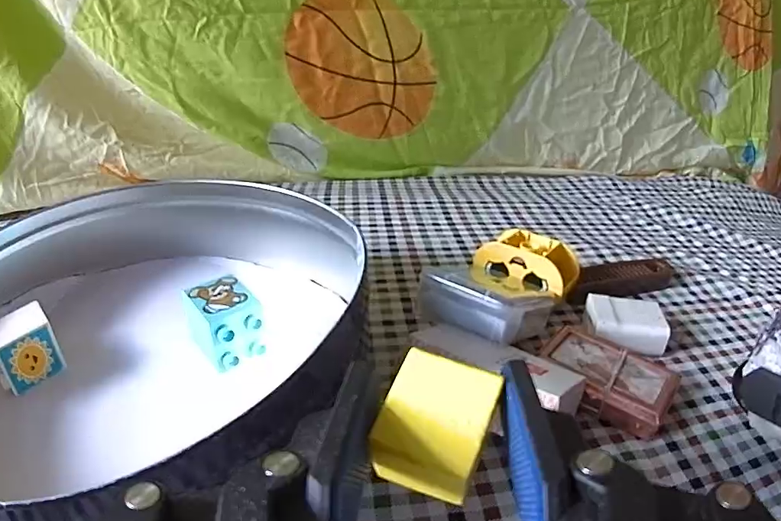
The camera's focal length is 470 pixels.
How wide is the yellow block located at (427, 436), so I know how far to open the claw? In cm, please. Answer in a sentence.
From the image, the width of the yellow block located at (427, 436) is estimated at 2.5 centimetres.
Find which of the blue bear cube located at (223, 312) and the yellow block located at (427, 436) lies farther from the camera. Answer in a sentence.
Of the blue bear cube located at (223, 312) and the yellow block located at (427, 436), the more remote from the camera is the blue bear cube.
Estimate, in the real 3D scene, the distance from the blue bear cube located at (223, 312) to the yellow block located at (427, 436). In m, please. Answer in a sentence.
distance from the blue bear cube located at (223, 312) to the yellow block located at (427, 436) is roughly 0.148 metres
